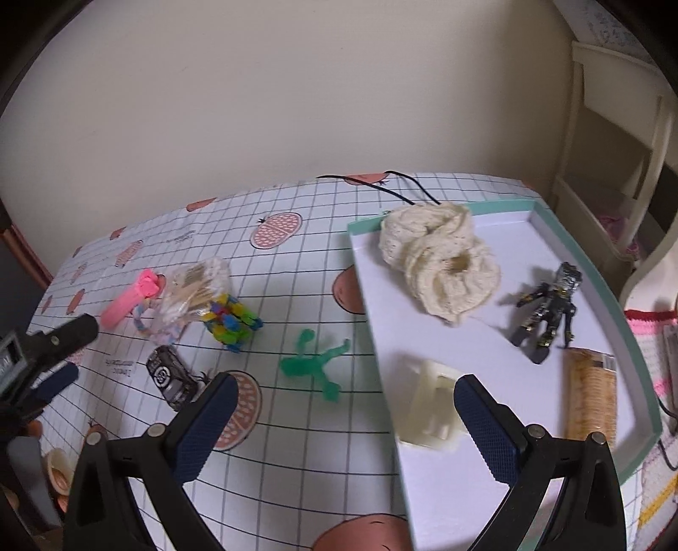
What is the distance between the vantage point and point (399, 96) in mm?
287

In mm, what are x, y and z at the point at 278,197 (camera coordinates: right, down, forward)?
(-95, -147, 351)

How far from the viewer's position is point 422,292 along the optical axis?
187mm

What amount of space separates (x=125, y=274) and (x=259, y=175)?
288 millimetres

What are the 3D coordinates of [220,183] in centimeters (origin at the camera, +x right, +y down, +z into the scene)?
(-22.7, -21.2, 41.0)

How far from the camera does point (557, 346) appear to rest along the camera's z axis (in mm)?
157

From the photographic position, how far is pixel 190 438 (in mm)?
62

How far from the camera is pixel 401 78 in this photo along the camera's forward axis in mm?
263

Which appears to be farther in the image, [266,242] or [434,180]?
[434,180]

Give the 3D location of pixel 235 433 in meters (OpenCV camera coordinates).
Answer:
(-0.079, 0.100, 0.162)

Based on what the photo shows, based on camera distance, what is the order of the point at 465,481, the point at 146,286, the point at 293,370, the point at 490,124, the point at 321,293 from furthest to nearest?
the point at 490,124 > the point at 146,286 > the point at 321,293 > the point at 293,370 > the point at 465,481

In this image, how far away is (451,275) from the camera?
0.19 metres

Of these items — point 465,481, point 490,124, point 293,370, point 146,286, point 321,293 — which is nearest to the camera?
point 465,481

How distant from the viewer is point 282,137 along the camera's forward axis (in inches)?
13.83

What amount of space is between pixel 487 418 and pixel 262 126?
44.3cm

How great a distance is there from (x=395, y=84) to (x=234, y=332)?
1.233 feet

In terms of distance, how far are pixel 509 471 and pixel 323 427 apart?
0.13 meters

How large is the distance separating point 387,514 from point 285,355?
0.14m

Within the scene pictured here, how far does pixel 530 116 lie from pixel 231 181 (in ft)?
1.75

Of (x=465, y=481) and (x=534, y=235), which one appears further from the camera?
(x=534, y=235)

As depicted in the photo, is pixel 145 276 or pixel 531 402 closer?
pixel 531 402

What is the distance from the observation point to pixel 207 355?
206 mm

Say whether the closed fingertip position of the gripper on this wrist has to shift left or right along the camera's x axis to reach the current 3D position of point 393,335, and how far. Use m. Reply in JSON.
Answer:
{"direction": "right", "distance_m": 0.037}

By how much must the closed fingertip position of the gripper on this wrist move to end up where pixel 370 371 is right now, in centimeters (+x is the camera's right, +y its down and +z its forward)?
(1.8, 1.6, 5.1)

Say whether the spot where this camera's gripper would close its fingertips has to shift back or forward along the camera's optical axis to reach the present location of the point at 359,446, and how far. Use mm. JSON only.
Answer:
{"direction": "forward", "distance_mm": 20}

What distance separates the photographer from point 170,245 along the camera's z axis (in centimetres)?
33.1

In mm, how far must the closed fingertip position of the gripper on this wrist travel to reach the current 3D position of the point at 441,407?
59
